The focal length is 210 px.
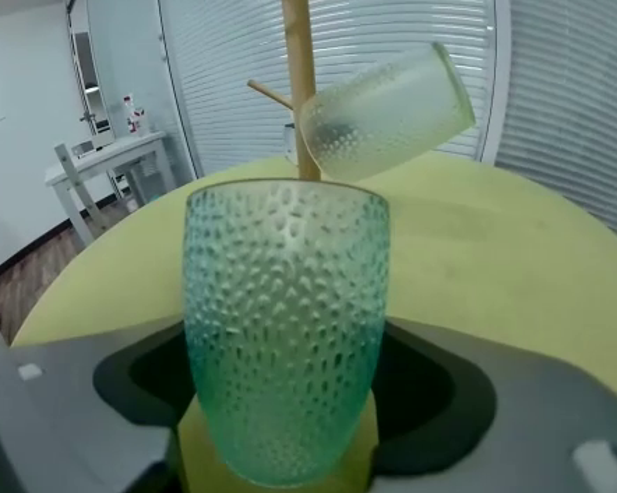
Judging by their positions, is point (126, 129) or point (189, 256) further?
point (126, 129)

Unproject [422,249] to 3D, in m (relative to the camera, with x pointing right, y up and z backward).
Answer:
(0.107, -0.005, -0.189)

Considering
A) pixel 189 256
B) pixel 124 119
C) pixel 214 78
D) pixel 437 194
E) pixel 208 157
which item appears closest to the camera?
pixel 189 256

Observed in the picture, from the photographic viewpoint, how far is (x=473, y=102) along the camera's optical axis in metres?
0.337

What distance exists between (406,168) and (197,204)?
0.384 metres

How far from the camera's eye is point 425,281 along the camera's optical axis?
16.0cm

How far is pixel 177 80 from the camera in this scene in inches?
23.74

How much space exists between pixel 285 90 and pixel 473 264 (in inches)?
23.81

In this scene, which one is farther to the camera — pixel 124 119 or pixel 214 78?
pixel 124 119

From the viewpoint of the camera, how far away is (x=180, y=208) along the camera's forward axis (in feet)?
0.892

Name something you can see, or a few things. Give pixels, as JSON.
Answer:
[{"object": "mug tree", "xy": [289, 13]}, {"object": "frosted clear cup", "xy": [388, 113]}]

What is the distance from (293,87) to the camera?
140mm

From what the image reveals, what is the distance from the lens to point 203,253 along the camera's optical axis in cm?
7.1

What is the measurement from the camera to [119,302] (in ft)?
0.477

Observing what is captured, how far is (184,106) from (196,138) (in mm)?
149

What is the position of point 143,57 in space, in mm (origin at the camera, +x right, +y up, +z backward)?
(-777, 864, -576)

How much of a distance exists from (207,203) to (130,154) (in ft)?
3.555

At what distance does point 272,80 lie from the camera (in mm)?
490
